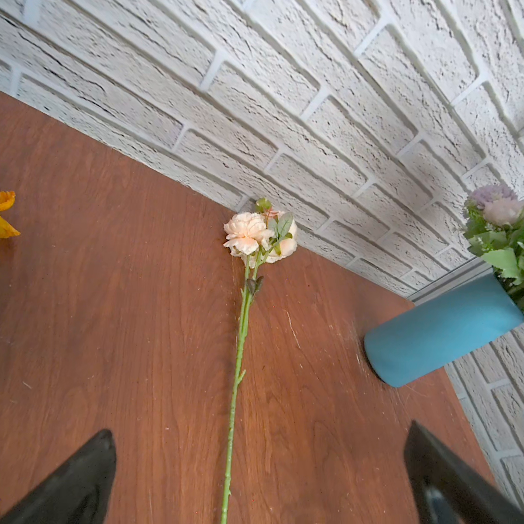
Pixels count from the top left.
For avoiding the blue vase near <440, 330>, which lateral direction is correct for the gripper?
Left.
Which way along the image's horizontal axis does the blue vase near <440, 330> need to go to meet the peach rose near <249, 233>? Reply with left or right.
Left.
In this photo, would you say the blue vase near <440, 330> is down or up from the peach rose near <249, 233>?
Down.
